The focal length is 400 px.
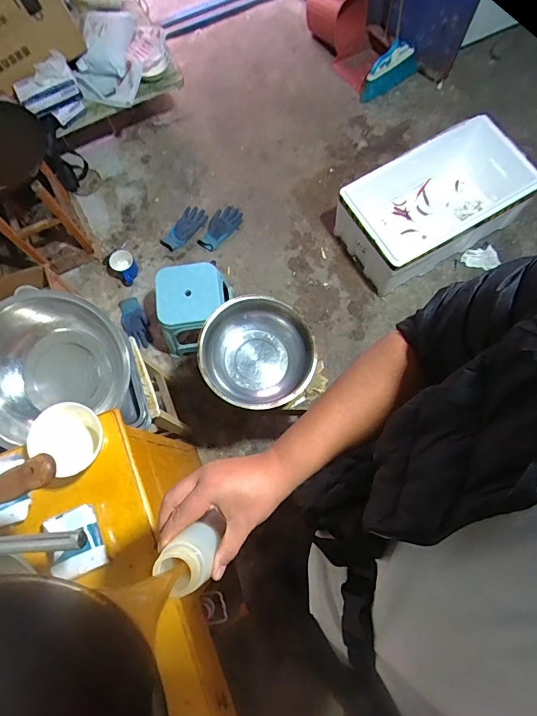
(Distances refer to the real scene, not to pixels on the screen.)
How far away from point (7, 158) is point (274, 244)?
1144mm

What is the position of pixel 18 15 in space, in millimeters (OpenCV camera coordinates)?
(-952, -1300, 1621)

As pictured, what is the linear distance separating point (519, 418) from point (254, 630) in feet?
4.58

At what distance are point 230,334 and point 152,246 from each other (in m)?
0.94

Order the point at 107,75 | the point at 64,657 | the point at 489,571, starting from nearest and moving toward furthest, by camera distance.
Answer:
1. the point at 489,571
2. the point at 64,657
3. the point at 107,75

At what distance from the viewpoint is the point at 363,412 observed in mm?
429

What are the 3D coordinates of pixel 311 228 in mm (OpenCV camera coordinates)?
(203, -604, 1893)

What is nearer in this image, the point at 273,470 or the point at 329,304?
the point at 273,470

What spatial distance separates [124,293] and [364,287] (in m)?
1.06

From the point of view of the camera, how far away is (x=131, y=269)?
1.81 metres

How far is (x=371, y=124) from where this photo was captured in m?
2.02

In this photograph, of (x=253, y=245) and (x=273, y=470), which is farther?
(x=253, y=245)

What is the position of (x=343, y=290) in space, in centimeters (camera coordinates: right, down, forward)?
(33.1, -29.6, 175.7)

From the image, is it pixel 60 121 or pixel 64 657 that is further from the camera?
pixel 60 121

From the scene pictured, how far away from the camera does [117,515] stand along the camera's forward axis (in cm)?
75.3

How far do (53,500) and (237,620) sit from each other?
0.85 metres

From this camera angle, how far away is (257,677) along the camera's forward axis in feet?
4.24

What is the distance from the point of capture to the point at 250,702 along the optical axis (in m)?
1.28

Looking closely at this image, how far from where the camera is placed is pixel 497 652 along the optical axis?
0.23 metres

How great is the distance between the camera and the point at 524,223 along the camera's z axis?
69.15 inches

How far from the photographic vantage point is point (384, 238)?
1770 mm

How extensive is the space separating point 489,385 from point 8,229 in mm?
1782

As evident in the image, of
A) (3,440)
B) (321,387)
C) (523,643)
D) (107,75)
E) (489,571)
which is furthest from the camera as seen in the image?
(107,75)
